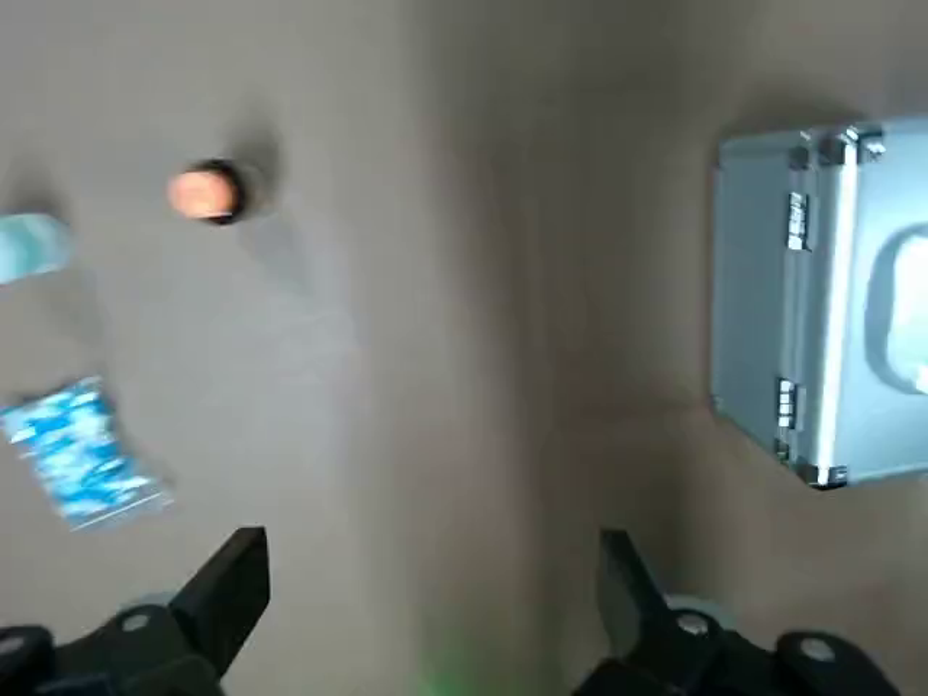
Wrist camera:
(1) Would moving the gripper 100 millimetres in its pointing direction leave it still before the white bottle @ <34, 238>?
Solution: Yes.
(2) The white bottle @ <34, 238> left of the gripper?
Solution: Yes.
